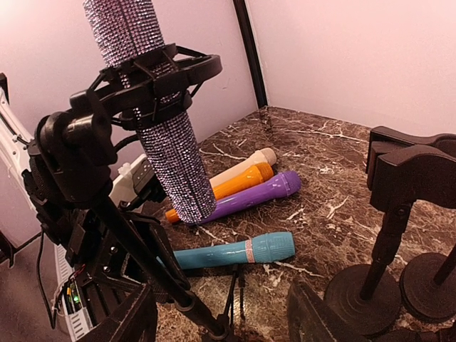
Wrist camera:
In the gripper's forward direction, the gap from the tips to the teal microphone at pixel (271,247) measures 0.189 m.
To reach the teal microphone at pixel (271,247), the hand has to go right.
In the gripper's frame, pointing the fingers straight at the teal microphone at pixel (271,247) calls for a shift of 0.070 m right and 0.151 m down.
